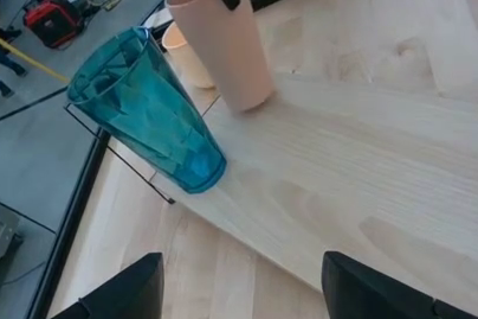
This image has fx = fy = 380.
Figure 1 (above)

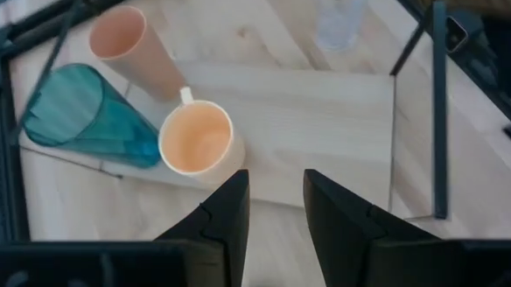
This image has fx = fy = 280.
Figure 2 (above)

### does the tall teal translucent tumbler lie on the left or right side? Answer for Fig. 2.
Left

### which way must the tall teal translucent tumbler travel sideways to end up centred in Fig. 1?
Right

